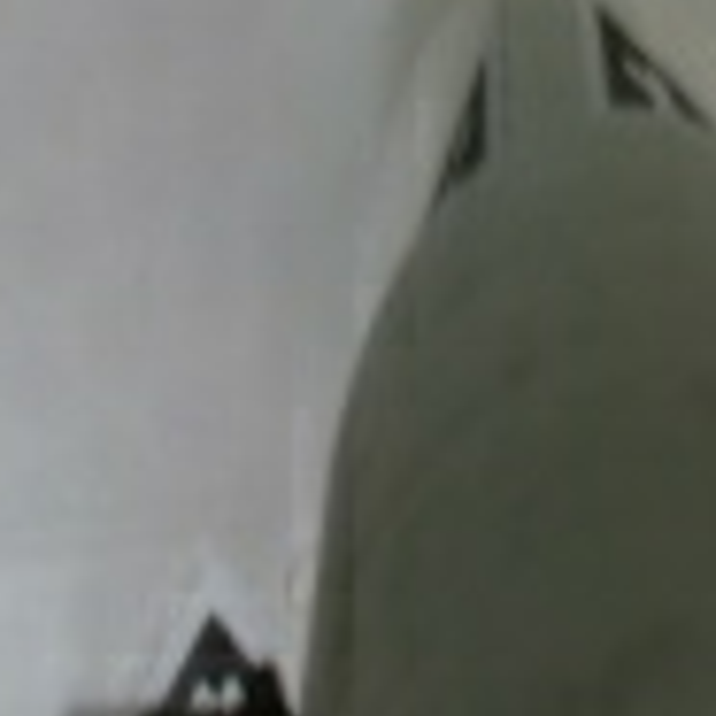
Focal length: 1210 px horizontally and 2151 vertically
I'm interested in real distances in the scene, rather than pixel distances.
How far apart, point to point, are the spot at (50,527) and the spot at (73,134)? 28 mm.
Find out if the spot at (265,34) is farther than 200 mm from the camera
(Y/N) N.
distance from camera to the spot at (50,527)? 152 mm.
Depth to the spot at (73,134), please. 141 mm.
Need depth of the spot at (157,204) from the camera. 143 mm.
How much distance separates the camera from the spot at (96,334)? 147 mm.
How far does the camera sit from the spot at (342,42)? 138 mm.
